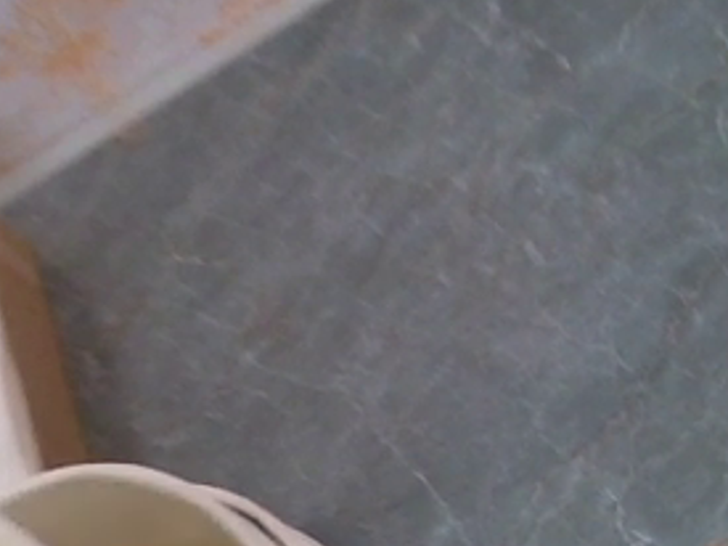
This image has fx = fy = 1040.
Q1. does the point at (168,115) exceed 0.3 m in distance from the camera
(Y/N)
A1. Y.

Q2. Which of the two, the point at (202,88) or the point at (1,531), is further from the camera?
A2. The point at (202,88).

Q3. Need depth of the point at (612,311) from the camera. In m, please.
A3. 0.377 m.

Q4. How far is the point at (612,311) away from the point at (1,531) in m?
A4. 0.320 m.

Q5. Estimate the camera's range to the point at (59,197). In m, please.
A5. 0.432 m.

